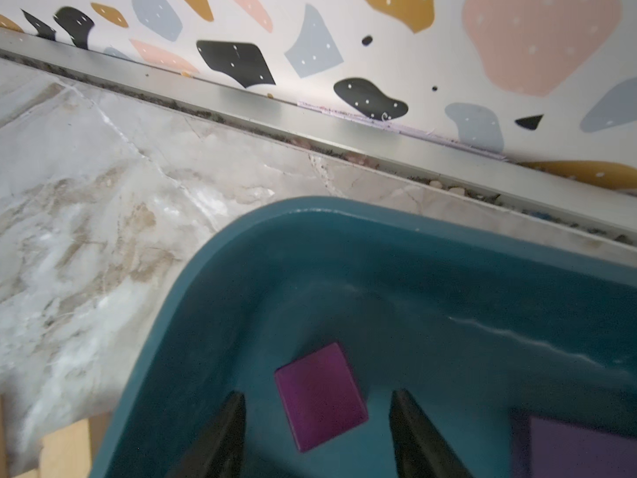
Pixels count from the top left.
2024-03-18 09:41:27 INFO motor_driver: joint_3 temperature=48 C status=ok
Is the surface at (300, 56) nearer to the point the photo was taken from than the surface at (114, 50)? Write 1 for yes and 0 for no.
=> 1
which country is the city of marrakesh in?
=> marrakesh is in morocco.
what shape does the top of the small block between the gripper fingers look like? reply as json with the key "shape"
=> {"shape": "square"}
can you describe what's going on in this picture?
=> a gripper with two dark fingers is reaching into a teal container that has a couple of purple blocks in it. the container sits on a marble-look surface, with some light wooden pieces off to the lower left. behind it is a white panel with a colourful terrazzo-style pattern.
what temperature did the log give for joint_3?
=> joint_3 was at 48 c.
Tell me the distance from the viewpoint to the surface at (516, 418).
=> 12.6 cm
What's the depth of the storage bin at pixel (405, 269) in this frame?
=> 12.2 cm
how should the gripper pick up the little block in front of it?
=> line up with two opposite sides, then squeeze gently
